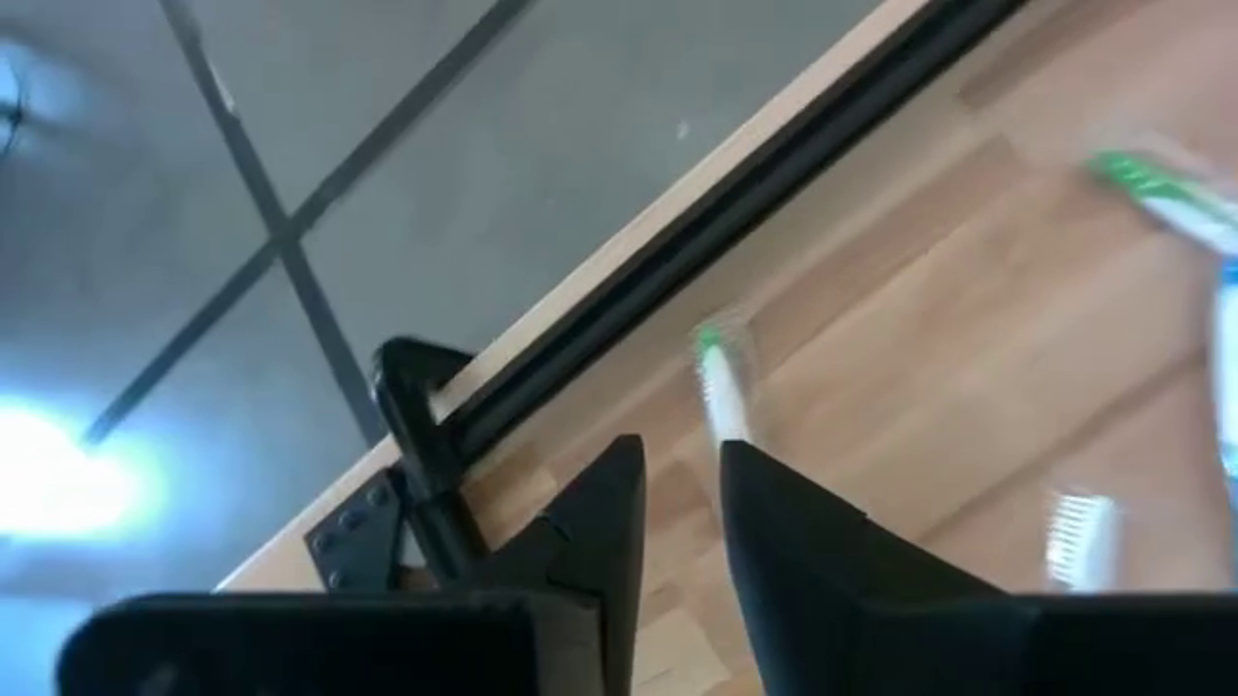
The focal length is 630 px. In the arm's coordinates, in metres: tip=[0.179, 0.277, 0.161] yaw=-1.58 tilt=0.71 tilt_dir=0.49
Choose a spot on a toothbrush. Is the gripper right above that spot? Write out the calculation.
Toothbrush: at (716, 360)
Where the gripper would land: (798, 494)
Gap right in the image ≈ -0.030 m
Gap up in the image ≈ 0.055 m
Image right, in the arm's axes = (cos(yaw), sin(yaw)) = (cos(-1.58), sin(-1.58)) = (-0.009, -1.000)
Image up, in the arm's axes = (-sin(yaw), cos(yaw)) = (1.000, -0.009)
Move = gap right * image right + gap up * image up = -0.030 * (-0.009, -1.000) + 0.055 * (1.000, -0.009) = (0.055, 0.030) m
Target = tip + move = (0.179, 0.277) + (0.055, 0.030) = (0.234, 0.307) m
Distance to move = sqrt(0.055^2 + 0.030^2) = 0.063 m
Lined up (within 0.02 m)? 0.063 >= 0.02, so no
